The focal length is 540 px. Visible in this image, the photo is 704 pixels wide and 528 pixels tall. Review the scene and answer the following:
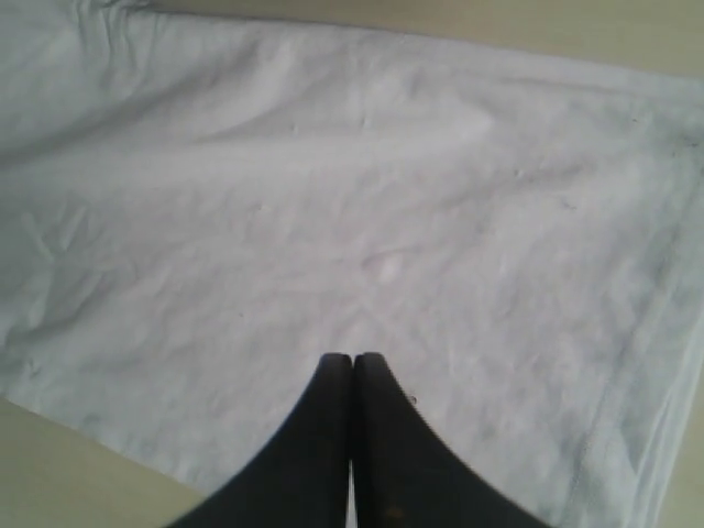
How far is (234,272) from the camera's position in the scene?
280 mm

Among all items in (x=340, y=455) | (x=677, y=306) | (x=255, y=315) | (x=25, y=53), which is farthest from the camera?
(x=25, y=53)

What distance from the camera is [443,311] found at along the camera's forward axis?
0.251 metres

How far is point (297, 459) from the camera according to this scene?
0.076 meters

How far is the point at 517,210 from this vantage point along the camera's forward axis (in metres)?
0.251

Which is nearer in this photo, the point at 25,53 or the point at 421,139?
the point at 421,139

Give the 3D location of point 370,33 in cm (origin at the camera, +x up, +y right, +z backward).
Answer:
(10.8, 1.0, -28.1)

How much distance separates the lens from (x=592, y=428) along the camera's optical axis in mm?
230

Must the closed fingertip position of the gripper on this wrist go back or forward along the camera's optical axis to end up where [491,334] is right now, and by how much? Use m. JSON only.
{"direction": "forward", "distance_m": 0.125}

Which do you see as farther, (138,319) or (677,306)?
(138,319)

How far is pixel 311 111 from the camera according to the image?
282 millimetres

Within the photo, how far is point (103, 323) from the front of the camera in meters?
0.293

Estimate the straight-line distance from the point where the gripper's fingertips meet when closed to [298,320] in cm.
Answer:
15.0

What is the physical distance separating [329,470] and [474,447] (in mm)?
185

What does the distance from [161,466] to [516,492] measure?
17.1 centimetres

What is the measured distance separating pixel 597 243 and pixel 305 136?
14.9cm

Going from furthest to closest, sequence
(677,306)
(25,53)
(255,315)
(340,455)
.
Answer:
(25,53)
(255,315)
(677,306)
(340,455)

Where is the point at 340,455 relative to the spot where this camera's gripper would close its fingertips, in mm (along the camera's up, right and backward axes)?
(1, -1, 42)

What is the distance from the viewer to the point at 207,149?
0.293 meters

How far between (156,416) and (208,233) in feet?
0.317

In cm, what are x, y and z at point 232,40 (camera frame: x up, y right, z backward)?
(11.2, -6.5, -30.0)

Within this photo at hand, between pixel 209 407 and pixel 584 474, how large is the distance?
17.4 cm

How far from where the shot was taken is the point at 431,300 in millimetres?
253

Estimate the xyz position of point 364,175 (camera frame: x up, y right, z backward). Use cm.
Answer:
(3.4, 0.7, -27.0)

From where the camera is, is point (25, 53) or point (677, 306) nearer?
point (677, 306)

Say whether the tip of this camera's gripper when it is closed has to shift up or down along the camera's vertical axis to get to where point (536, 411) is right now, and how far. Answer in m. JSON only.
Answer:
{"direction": "down", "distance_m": 0.041}

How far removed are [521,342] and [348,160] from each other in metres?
0.120
